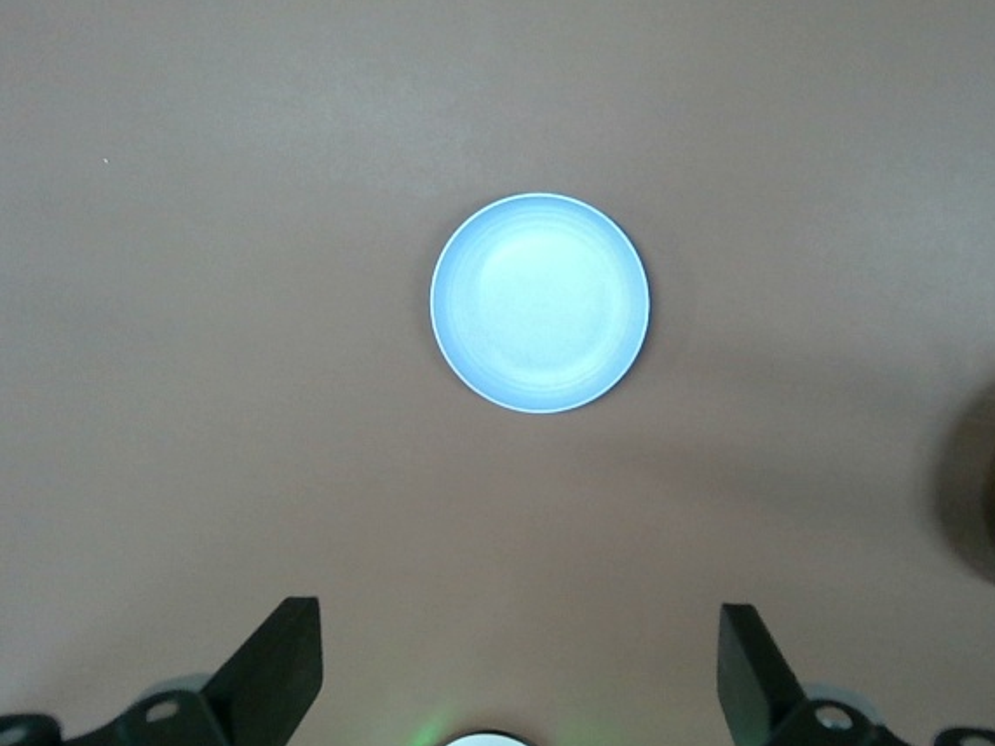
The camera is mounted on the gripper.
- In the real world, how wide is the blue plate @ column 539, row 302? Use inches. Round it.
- 8 inches
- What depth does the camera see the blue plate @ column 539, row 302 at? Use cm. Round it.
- 63 centimeters
